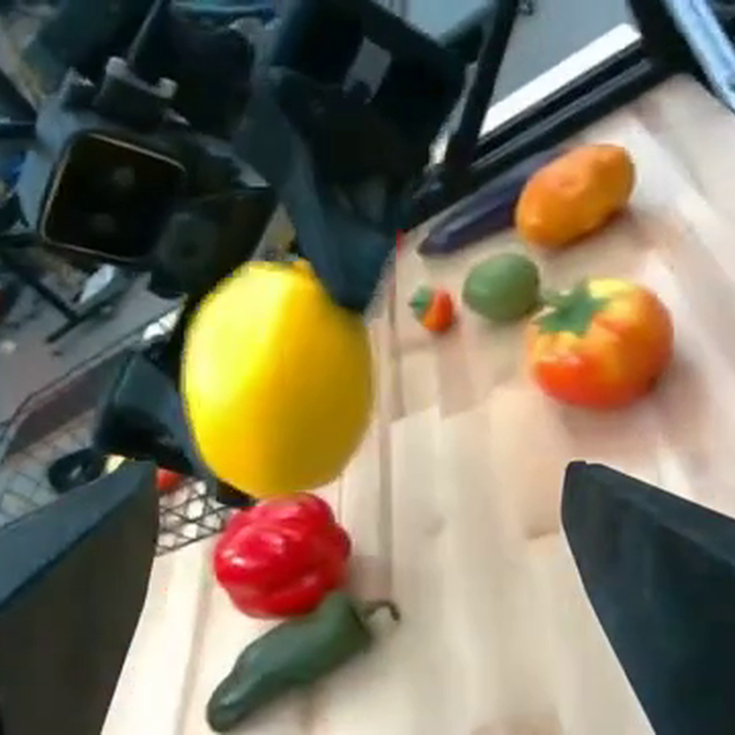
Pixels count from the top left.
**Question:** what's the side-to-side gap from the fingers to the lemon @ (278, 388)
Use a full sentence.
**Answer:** The lateral shift required before the jaws line up with the lemon @ (278, 388) is 1.6 cm to the left.

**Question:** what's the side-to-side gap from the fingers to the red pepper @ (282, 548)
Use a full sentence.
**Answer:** The lateral shift required before the jaws line up with the red pepper @ (282, 548) is 2.4 cm to the left.

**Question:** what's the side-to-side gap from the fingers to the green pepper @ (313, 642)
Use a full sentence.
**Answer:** The lateral shift required before the jaws line up with the green pepper @ (313, 642) is 0.5 cm to the left.

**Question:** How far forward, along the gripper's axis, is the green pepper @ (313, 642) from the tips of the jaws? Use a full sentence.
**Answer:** The along-axis distance from the fingertips to the green pepper @ (313, 642) works out to 21.1 cm.

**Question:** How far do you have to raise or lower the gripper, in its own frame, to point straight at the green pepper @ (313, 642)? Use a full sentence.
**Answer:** In the gripper's frame, the vertical correction needed to align with the green pepper @ (313, 642) is 22.2 cm down.

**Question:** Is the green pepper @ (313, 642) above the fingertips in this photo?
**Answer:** No.

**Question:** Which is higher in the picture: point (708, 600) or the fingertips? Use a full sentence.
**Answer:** The fingertips are higher in the picture.

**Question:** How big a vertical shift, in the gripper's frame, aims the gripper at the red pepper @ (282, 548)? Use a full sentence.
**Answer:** From the hand camera's perspective, the red pepper @ (282, 548) is offset from the gripper centerline by 18.3 cm down.

